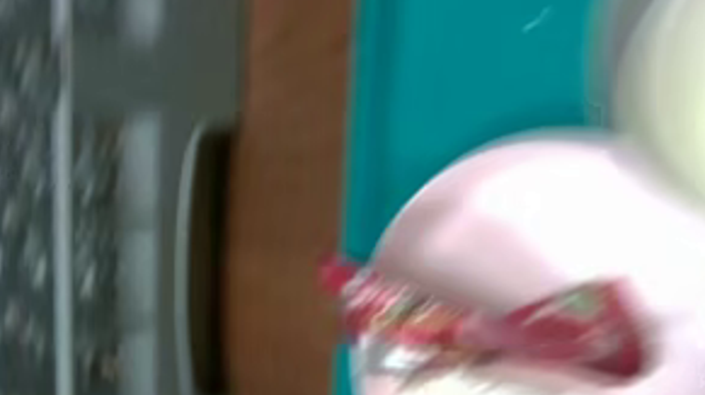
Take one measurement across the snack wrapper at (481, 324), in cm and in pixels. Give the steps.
Real size ≈ 12.6 cm
Edges: (343, 312), (650, 339)
Apparent size = √((650 − 343)² + (339 − 312)²) = 308 px
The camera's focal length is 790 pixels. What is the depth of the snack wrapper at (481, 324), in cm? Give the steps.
Depth = focal length × real size ÷ apparent size = 790 × 12.6 ÷ 308 = 32.3 cm
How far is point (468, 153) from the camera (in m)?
0.353
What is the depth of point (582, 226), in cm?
31.7
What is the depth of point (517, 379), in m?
0.347
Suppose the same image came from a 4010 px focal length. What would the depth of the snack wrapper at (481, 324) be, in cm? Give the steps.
Depth = focal length × real size ÷ apparent size = 4010 × 12.6 ÷ 308 = 164.0 cm
